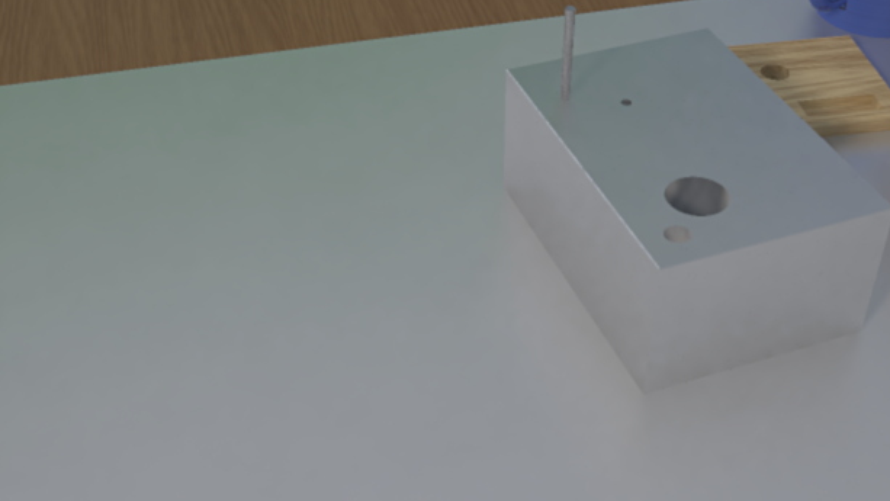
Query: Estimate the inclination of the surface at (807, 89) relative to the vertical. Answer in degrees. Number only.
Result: 90
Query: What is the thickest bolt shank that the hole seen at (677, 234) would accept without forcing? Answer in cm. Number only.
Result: 1.2
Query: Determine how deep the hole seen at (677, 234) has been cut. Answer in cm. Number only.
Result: 0.5
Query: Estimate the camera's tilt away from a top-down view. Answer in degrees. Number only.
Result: 50
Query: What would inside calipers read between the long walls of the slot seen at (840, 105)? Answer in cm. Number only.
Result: 1.6
